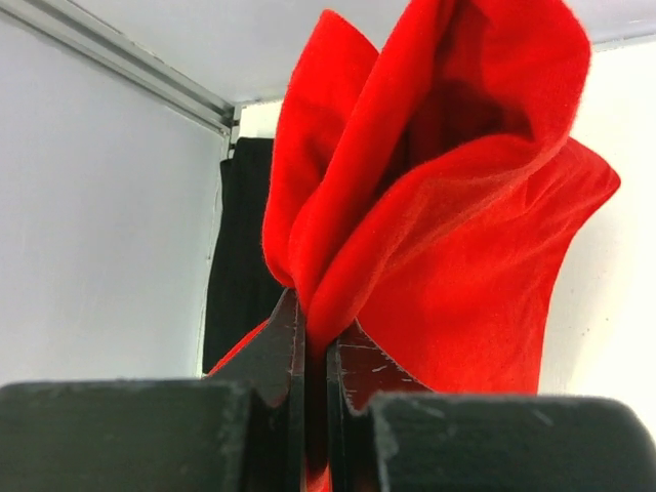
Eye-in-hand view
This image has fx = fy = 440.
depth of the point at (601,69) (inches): 13
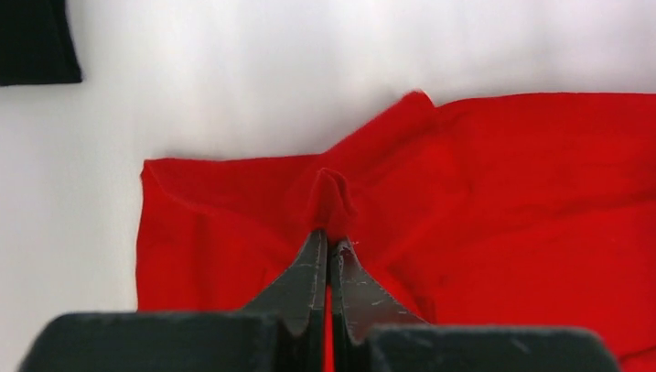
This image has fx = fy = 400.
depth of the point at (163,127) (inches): 11
